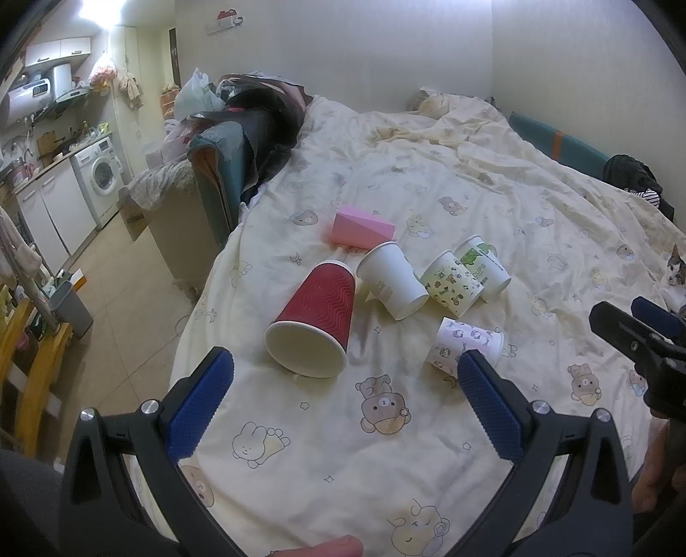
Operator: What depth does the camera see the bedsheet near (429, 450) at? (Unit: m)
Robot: 0.202 meters or so.
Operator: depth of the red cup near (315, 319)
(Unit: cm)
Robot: It's 24.2 centimeters away.
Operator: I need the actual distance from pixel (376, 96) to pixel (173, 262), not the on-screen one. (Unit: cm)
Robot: Approximately 142.8 centimeters.
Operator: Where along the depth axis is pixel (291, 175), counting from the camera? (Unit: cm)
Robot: The depth is 60.5 centimeters.
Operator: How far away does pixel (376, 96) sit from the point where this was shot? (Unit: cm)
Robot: Its depth is about 134.2 centimeters.
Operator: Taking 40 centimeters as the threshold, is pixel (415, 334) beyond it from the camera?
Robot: no
